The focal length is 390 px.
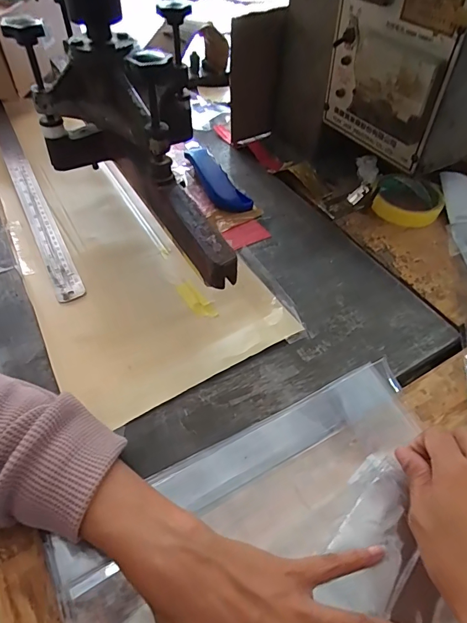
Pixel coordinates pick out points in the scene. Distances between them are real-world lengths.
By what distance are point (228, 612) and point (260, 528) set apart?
6.9cm

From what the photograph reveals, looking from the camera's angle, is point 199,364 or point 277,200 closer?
point 199,364

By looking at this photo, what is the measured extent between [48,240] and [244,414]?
11.90 inches

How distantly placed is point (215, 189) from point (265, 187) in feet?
0.251

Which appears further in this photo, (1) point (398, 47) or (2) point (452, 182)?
(2) point (452, 182)

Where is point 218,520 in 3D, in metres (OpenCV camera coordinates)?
(-0.011, 0.148, 0.278)

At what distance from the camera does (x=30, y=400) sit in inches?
10.52

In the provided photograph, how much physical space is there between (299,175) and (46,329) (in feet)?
1.218

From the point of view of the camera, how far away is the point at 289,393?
0.341m

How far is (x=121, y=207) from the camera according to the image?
1.583 ft

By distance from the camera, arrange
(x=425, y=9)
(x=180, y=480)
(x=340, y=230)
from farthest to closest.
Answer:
(x=340, y=230) > (x=425, y=9) > (x=180, y=480)

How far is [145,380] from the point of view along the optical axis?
13.39 inches

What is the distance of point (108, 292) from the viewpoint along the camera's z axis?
0.402m

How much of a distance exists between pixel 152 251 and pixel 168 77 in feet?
0.583

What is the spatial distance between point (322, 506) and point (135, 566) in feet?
0.453

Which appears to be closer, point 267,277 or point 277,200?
point 267,277

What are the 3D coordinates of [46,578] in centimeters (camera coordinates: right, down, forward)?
(-12.0, 17.1, 25.2)

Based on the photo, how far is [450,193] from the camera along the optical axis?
513 mm

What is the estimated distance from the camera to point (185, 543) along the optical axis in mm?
224

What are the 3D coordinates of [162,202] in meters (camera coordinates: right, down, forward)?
(-0.067, -0.102, 0.368)

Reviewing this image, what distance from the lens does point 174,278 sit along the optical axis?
1.367ft

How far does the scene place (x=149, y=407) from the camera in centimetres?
32.3

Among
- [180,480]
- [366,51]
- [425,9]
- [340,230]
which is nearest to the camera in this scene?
[180,480]
